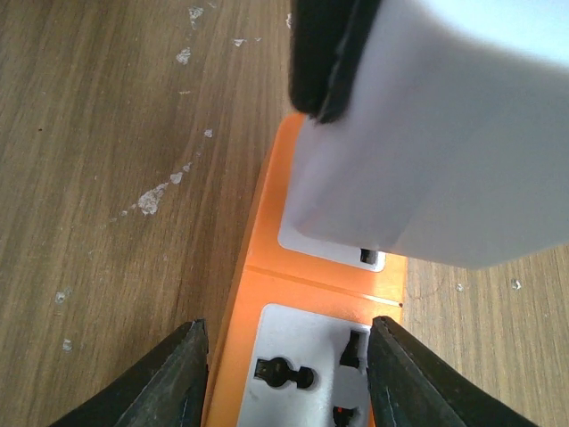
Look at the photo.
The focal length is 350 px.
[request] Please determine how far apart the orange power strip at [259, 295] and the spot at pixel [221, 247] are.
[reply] 0.039 m
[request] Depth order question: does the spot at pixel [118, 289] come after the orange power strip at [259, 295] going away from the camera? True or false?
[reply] true
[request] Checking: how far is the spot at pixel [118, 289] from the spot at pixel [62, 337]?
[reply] 0.021 m
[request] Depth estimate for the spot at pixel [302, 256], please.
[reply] 0.100 m
